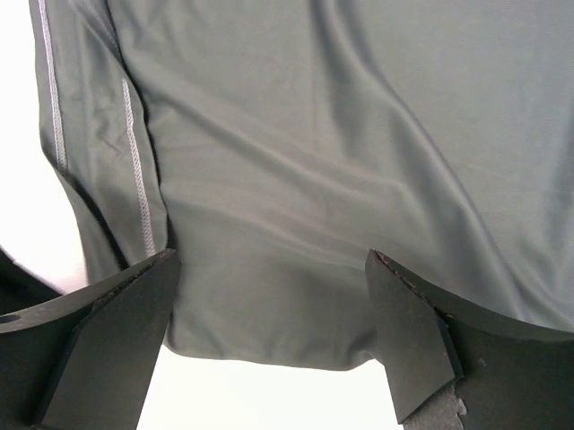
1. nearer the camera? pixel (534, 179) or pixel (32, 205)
Pixel (534, 179)
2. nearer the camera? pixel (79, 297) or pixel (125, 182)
Pixel (79, 297)
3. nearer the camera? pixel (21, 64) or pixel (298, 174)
Pixel (298, 174)
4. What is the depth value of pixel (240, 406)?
Approximately 30.4 cm
